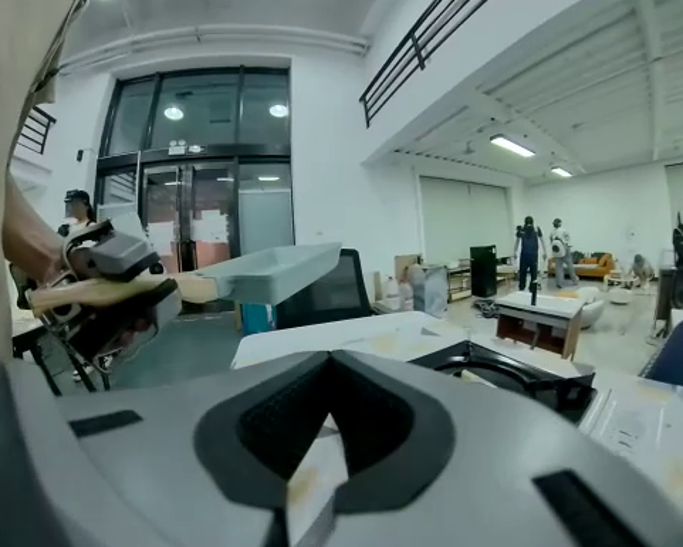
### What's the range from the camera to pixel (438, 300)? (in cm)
332.3 centimetres, roughly.

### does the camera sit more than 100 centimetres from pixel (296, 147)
Yep.

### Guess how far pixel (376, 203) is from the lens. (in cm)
Estimated at 349.1 centimetres.

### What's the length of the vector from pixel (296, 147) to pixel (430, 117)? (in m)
Estimated: 2.042 metres.

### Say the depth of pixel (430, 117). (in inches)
I'd estimate 78.1 inches.

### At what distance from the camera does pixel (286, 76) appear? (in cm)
Estimated at 294.7 centimetres.

